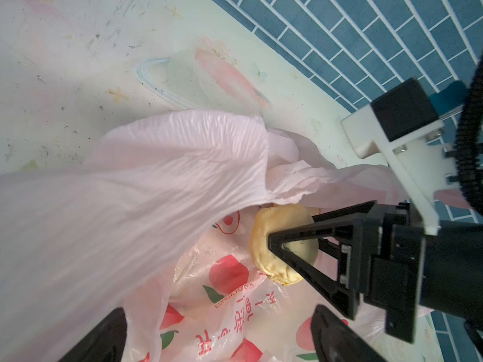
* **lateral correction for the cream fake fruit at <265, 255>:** 46 mm to the right.
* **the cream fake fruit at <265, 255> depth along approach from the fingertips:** 84 mm.
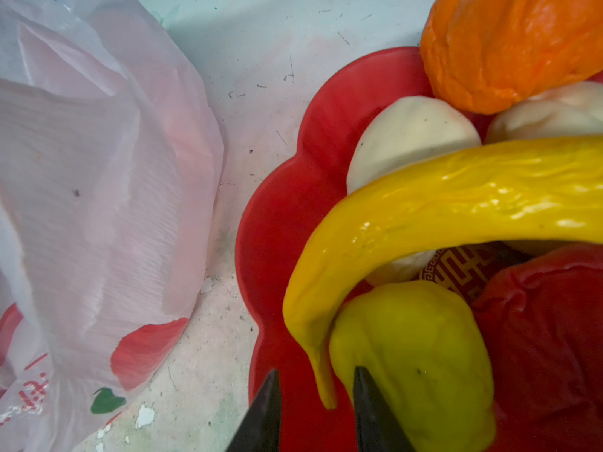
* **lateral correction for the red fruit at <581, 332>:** 87 mm to the right.
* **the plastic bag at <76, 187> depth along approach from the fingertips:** 32 mm.
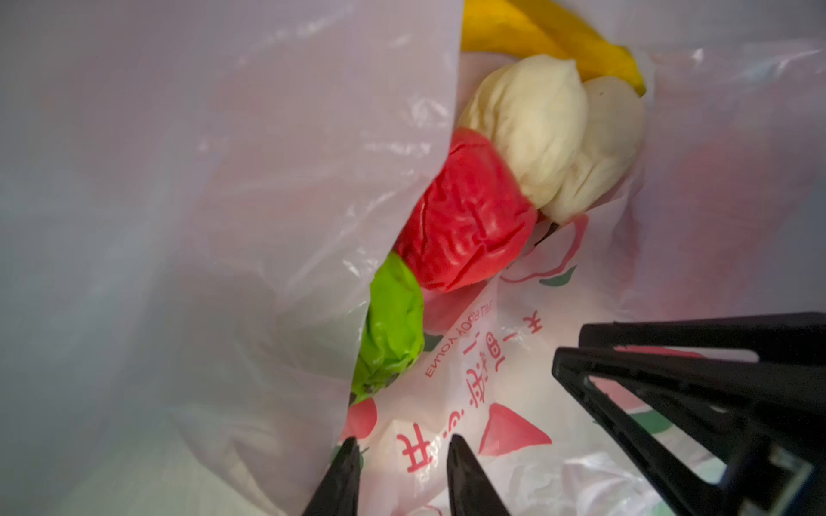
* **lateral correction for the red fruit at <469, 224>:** 29 mm to the right.
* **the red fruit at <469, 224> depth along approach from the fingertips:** 53 mm.
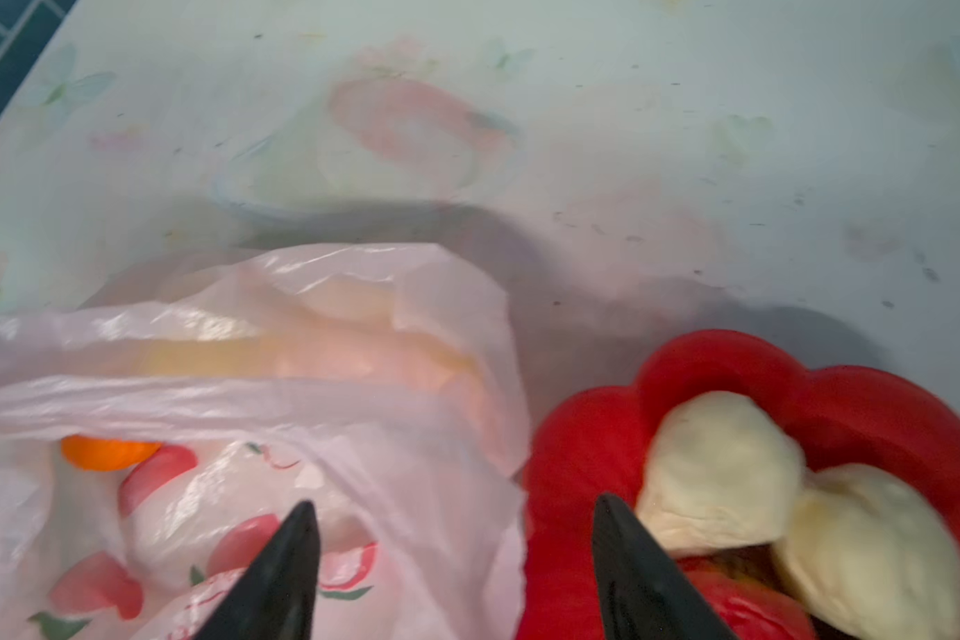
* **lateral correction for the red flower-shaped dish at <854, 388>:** 205 mm to the right.
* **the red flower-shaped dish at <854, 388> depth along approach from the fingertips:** 117 mm.
